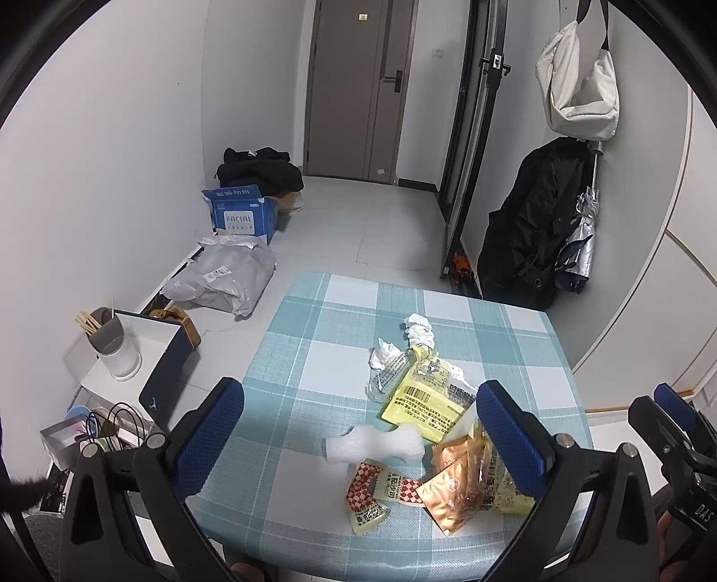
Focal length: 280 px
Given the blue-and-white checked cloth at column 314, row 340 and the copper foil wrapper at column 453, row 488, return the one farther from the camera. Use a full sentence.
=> Between the blue-and-white checked cloth at column 314, row 340 and the copper foil wrapper at column 453, row 488, the more distant from the lens is the blue-and-white checked cloth.
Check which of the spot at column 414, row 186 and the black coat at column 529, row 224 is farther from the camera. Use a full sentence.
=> Of the two, the spot at column 414, row 186 and the black coat at column 529, row 224, the farther is the spot at column 414, row 186.
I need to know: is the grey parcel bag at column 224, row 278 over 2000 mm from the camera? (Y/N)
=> N.
